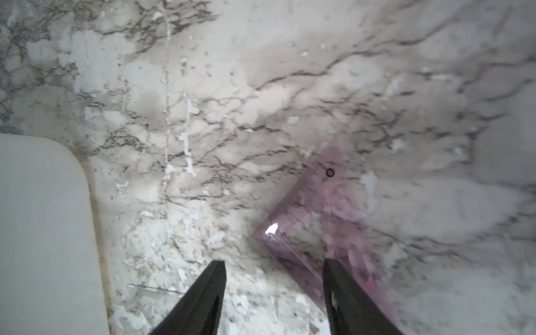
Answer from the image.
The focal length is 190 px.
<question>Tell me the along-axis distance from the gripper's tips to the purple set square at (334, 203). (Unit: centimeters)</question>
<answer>Approx. 1.5 cm.</answer>
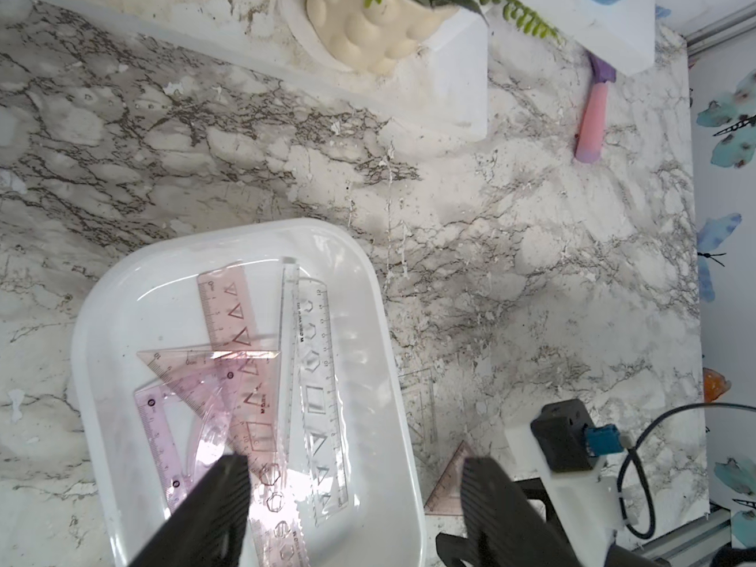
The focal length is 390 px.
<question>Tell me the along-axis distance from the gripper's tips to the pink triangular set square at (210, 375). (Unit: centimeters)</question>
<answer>Approx. 13.0 cm.</answer>
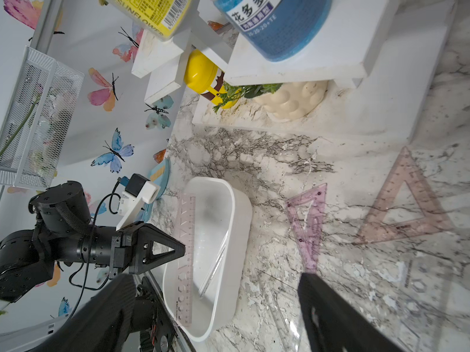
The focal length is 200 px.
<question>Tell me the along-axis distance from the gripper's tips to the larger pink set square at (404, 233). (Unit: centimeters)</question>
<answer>Approx. 9.9 cm.</answer>
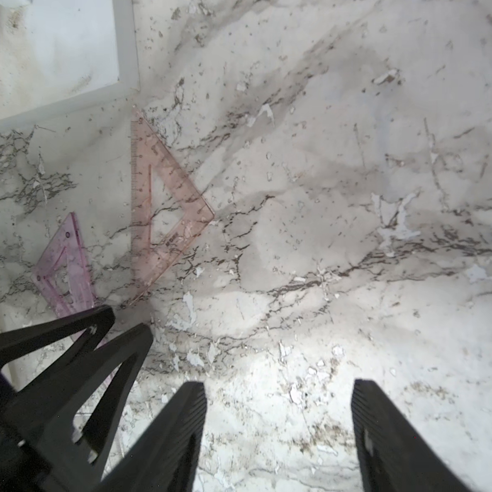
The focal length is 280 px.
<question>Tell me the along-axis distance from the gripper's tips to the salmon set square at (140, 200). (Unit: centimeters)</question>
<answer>Approx. 11.0 cm.</answer>
